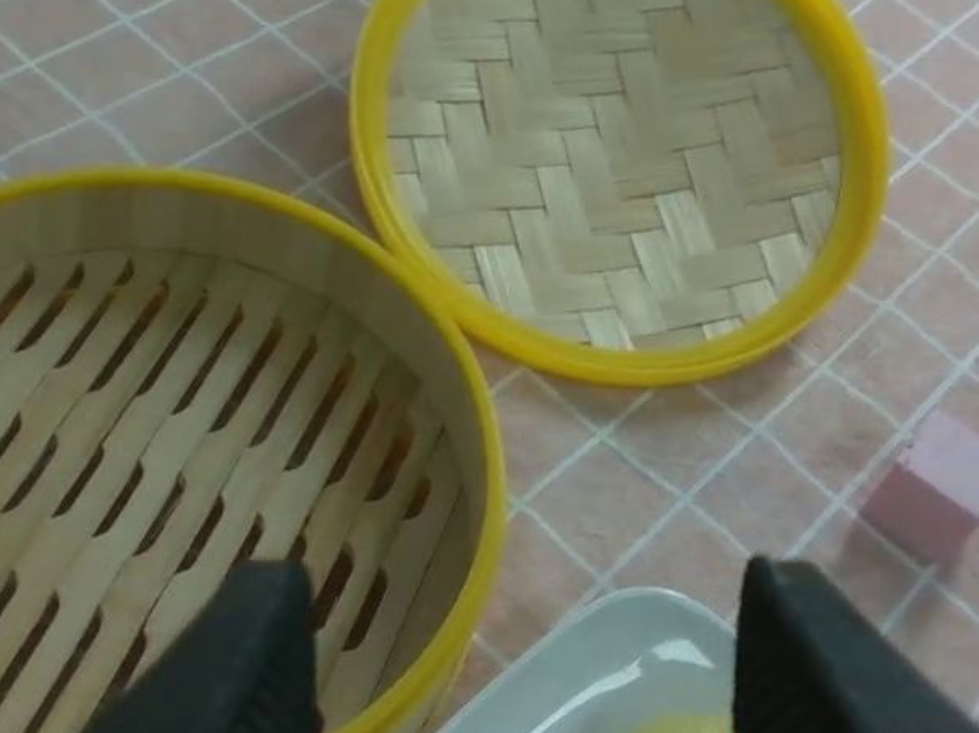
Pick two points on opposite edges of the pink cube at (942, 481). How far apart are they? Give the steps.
Actual size ≈ 4.9 cm
Opposite edges: (900, 543), (975, 434)
Apparent size = √((975 - 900)² + (543 - 434)²) = 132 px
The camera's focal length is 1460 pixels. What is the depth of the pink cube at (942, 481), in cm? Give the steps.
Distance from the camera = focal length · actual size / apparent size = 1460 · 4.9 / 132 = 54.2 cm
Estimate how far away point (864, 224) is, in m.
0.602
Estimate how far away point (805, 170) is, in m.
0.619
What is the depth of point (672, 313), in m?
0.584
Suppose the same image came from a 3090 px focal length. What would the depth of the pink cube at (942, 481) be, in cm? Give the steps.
Distance from the camera = focal length · actual size / apparent size = 3090 · 4.9 / 132 = 114.7 cm
